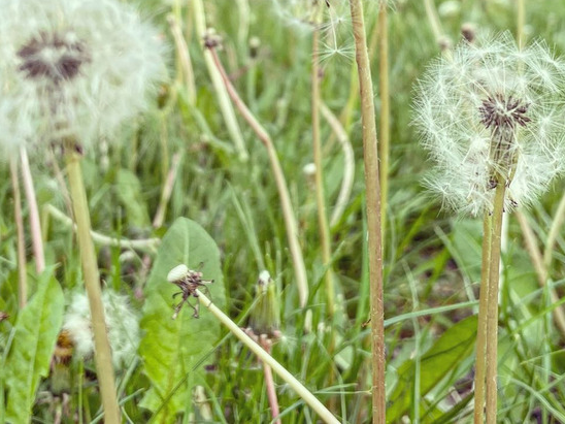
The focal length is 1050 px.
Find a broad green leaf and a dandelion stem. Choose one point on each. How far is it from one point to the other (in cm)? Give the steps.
Broad green leaf: pixel (183, 331), depth ≈ 30.9 cm
Dandelion stem: pixel (319, 176), depth ≈ 33.4 cm
Difference in the image plane ≈ 5.9 cm
Depth difference = 33.4 − 30.9 = 2.5 cm
Total distance = √(difference in the image plane² + depth difference²) = √(5.9² + 2.5²) = 6.4 cm
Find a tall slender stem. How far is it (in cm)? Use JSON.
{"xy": [371, 204], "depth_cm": 23.6}
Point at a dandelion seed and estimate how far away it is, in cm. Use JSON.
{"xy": [50, 60], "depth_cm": 23.0}
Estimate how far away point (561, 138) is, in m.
0.261
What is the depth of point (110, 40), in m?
0.245
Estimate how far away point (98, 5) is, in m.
0.247
